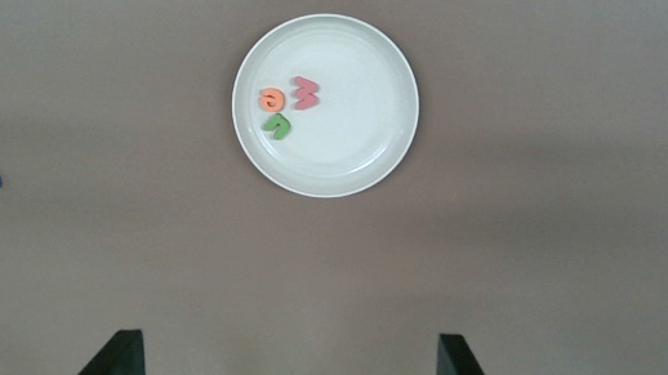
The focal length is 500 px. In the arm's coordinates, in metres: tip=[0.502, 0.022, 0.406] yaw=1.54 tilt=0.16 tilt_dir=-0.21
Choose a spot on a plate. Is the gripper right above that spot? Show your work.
Plate: at (326, 99)
Where the gripper would land: (324, 118)
Error right in the image ≈ 0.003 m
Error up in the image ≈ 0.020 m
Image right, in the arm's axes = (cos(yaw), sin(yaw)) = (cos(1.54), sin(1.54)) = (0.031, 1.000)
Image up, in the arm's axes = (-sin(yaw), cos(yaw)) = (-1.000, 0.031)
Move = error right × image right + error up × image up = 0.003 × (0.031, 1.000) + 0.020 × (-1.000, 0.031) = (-0.020, 0.004) m
Target = tip + move = (0.502, 0.022) + (-0.020, 0.004) = (0.482, 0.026) m
Distance to move = √((-0.020)² + 0.004²) = 0.02040 m
Lined up (within 0.02 m)? 0.02040 ≥ 0.02, so no
